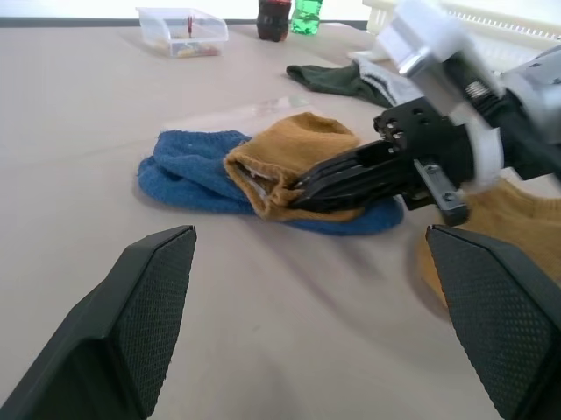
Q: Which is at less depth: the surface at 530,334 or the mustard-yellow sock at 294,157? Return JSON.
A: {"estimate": "surface at 530,334"}
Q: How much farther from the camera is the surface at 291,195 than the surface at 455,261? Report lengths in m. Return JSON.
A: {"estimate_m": 0.132}
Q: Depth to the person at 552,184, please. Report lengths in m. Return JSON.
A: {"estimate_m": null}
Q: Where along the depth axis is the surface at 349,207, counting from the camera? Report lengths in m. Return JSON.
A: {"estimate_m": 0.222}
